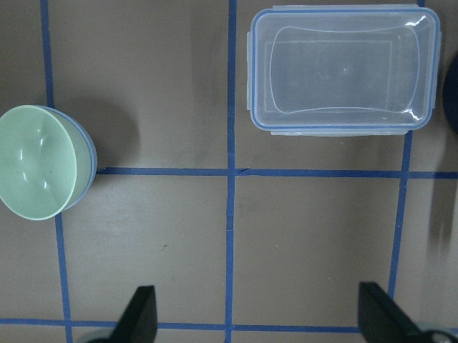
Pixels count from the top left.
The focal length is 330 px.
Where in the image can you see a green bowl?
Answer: (36, 161)
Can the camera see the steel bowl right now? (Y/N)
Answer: N
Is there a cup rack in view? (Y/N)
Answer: N
